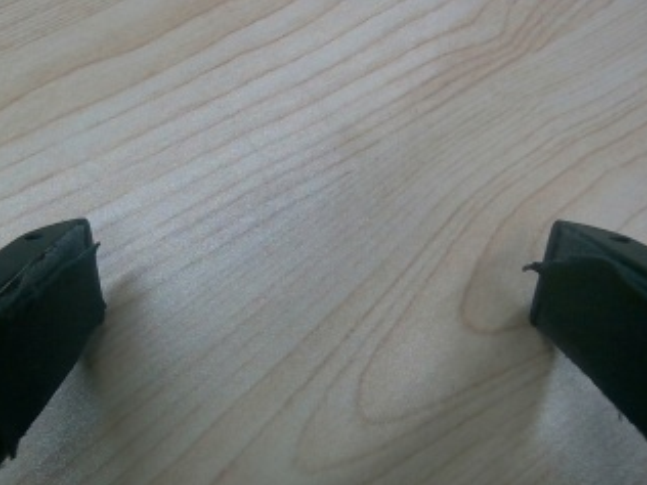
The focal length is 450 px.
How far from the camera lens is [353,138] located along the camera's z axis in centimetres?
11.6

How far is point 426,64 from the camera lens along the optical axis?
12.7 centimetres

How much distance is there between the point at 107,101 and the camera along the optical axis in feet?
0.371

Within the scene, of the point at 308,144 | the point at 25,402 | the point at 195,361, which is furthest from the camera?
the point at 308,144

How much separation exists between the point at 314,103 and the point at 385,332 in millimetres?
62

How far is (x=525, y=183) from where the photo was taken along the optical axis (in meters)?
0.116

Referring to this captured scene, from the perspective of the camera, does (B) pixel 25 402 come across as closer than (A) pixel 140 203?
Yes

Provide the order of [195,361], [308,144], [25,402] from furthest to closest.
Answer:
[308,144], [195,361], [25,402]

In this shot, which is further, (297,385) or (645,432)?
(297,385)

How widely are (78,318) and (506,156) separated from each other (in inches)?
4.18

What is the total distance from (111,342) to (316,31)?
0.100m

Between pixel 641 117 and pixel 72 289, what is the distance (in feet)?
0.477

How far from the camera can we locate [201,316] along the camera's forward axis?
96 mm

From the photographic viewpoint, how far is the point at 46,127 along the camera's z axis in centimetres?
10.8

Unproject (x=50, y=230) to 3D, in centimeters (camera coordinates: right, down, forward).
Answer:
(-4.9, -0.2, 7.5)

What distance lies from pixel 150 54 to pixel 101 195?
45mm

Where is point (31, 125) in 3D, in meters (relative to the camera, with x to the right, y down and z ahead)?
(-0.076, -0.030, 0.108)

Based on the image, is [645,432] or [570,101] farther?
[570,101]

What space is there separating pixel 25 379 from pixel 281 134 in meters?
0.079

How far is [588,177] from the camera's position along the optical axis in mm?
119

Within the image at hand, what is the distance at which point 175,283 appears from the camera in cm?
9.8

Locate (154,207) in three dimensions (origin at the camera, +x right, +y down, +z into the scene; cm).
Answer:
(-4.1, -0.8, 10.4)

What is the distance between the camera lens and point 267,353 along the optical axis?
0.094 metres
